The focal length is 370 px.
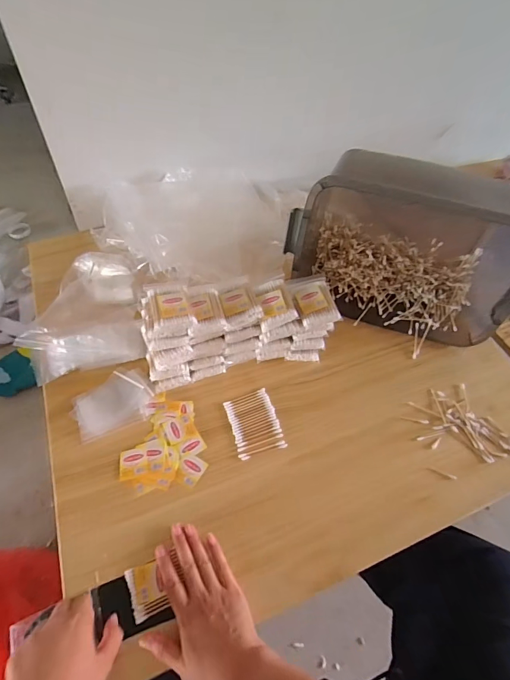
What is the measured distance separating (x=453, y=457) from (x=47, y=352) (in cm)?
66.9

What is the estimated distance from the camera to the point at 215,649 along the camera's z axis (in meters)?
0.40

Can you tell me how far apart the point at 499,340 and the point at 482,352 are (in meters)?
0.11

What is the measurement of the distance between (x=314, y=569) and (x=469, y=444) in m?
0.32

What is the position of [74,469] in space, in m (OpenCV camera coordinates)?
(-0.255, 0.184, 0.530)

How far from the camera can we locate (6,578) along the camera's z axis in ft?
2.47

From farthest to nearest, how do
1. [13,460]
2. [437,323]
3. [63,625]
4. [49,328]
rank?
[13,460], [437,323], [49,328], [63,625]

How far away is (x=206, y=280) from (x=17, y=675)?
56.6 centimetres

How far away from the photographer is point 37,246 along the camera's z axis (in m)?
0.77

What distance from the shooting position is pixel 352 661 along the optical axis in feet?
2.80

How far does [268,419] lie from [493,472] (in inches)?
14.23

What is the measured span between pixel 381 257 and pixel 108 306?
53.1 centimetres

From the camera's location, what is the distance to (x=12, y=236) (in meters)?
1.59

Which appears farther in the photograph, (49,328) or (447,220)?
(447,220)

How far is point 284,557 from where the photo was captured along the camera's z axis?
49.8 cm

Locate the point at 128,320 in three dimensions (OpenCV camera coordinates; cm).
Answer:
(-21.8, -3.3, 64.8)

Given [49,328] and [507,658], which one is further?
[49,328]

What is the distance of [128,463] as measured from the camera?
541 mm

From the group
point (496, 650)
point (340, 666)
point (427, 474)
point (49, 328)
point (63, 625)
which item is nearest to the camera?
point (63, 625)

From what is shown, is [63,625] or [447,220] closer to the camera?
[63,625]

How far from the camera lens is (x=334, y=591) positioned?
3.089 feet

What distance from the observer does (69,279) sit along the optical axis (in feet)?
2.28

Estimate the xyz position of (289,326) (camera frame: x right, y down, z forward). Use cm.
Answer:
(5.4, -2.1, 58.4)
